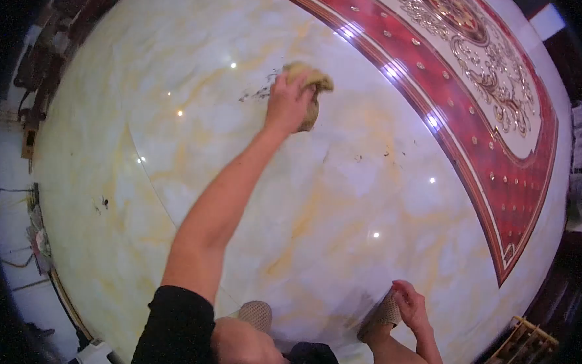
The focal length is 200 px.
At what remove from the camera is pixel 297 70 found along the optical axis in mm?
358

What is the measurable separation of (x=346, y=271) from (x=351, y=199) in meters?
0.206

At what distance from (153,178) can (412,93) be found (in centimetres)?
86.9

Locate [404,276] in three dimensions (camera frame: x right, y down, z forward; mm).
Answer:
(349, 297, 507)

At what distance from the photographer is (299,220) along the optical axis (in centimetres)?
52.9

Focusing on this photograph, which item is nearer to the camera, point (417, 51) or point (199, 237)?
point (199, 237)

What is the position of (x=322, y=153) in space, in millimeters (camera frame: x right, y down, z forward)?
(82, -74, 522)

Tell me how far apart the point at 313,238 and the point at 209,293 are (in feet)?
1.191

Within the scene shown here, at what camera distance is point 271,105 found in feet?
1.153

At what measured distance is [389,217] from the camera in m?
0.516

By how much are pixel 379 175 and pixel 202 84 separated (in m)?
0.616

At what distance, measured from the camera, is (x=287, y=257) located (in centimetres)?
52.9

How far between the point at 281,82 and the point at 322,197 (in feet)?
1.008

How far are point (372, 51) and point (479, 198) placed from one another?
61.7 centimetres

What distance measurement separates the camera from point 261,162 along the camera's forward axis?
1.029 feet

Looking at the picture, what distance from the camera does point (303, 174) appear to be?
0.524 meters

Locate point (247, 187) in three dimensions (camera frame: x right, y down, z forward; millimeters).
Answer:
(-65, 8, 296)

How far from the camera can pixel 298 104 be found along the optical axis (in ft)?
1.133

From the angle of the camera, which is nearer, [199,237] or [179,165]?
[199,237]

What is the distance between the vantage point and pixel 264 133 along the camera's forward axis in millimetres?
324

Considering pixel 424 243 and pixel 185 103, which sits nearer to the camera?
pixel 424 243
